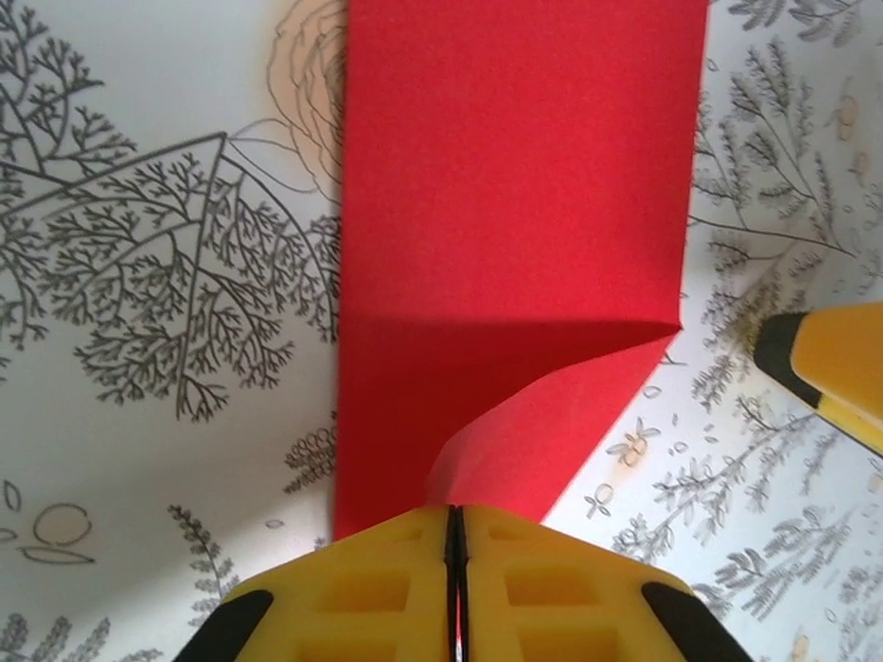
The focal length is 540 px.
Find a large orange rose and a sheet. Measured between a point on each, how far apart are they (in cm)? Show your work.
Large orange rose: at (308, 62), depth ≈ 9.2 cm
Sheet: at (170, 130), depth ≈ 8.4 cm
Offset across the image ≈ 2.5 cm
Depth offset = 9.2 - 8.4 = 0.8 cm
Distance = √(offset across the image² + depth offset²) = √(2.5² + 0.8²) = 2.6 cm
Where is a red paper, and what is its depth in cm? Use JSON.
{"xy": [519, 144], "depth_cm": 11.3}
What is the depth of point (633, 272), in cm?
13.6
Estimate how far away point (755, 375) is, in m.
0.17
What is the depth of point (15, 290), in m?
0.08
